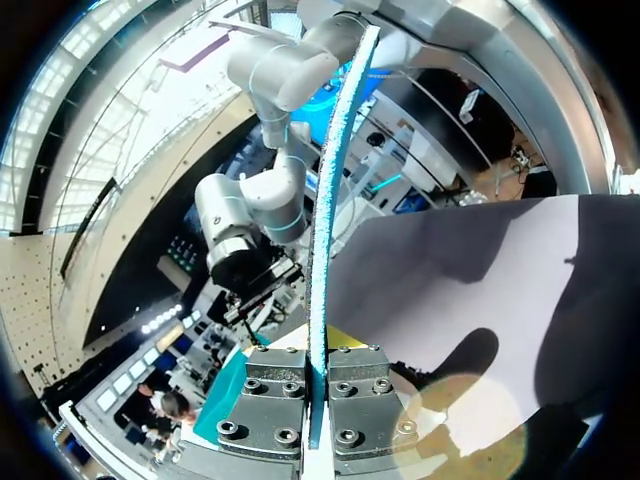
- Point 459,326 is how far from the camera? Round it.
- 21 centimetres
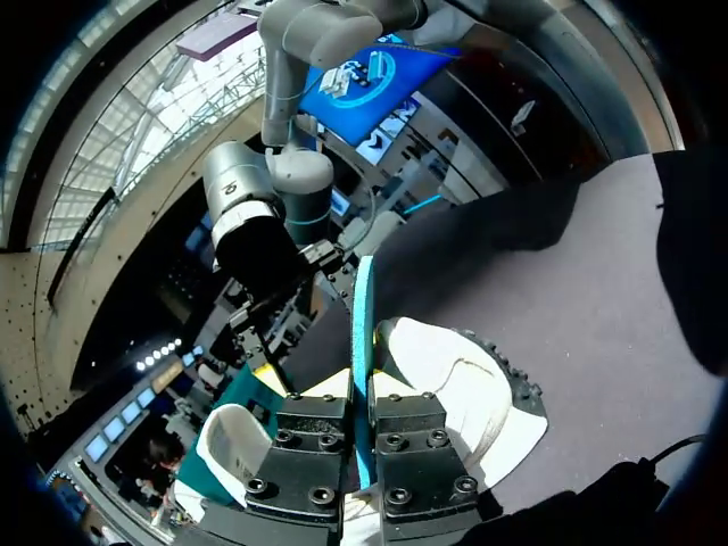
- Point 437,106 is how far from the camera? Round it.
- 138 centimetres
